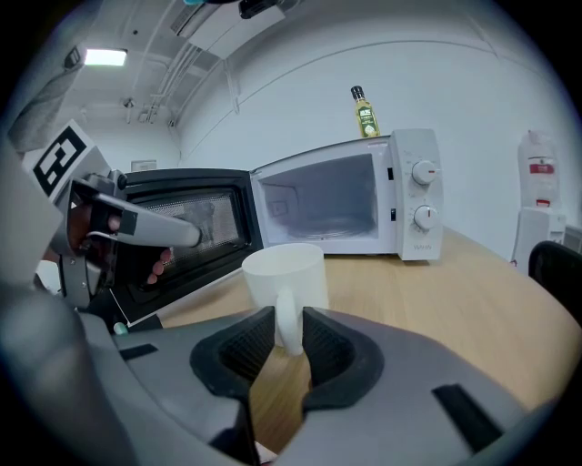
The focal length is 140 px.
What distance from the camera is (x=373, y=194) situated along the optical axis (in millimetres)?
287

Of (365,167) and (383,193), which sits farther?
(365,167)

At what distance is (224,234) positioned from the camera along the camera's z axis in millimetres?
299

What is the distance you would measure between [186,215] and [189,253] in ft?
0.25

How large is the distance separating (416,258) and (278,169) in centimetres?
34.7

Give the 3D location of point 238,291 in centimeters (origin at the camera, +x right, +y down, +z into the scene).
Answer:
(-10.4, 11.1, 25.4)

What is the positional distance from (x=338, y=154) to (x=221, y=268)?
13.42 inches

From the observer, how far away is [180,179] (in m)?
0.20

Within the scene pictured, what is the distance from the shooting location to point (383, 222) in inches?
9.55

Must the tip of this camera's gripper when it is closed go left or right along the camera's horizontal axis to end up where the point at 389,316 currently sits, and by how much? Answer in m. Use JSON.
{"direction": "right", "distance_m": 0.128}

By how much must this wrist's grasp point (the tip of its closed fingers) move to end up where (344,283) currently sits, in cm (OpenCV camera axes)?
(9.7, 2.7, 11.1)

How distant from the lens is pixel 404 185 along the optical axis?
185 mm

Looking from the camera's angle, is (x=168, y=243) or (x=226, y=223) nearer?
(x=168, y=243)

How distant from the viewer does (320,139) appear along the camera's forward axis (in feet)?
2.81

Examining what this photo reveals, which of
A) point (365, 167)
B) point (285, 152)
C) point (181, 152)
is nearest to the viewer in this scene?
point (365, 167)

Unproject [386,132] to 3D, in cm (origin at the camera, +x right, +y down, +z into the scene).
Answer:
(60.1, -65.0, 63.1)

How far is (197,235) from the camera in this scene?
128 mm

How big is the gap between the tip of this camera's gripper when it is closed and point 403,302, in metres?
0.17

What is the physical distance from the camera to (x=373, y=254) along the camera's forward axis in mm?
277

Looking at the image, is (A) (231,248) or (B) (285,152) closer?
(A) (231,248)

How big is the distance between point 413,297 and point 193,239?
283 mm

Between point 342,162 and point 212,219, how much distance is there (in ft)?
1.00

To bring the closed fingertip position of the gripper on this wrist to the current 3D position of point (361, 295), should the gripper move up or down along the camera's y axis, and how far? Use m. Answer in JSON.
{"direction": "down", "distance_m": 0.034}

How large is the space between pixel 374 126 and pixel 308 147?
30.01 inches

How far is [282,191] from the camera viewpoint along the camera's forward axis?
491 mm

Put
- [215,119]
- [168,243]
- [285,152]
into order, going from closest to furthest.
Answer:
[168,243], [285,152], [215,119]

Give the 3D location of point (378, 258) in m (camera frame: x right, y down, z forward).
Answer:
(0.188, 0.048, 0.262)
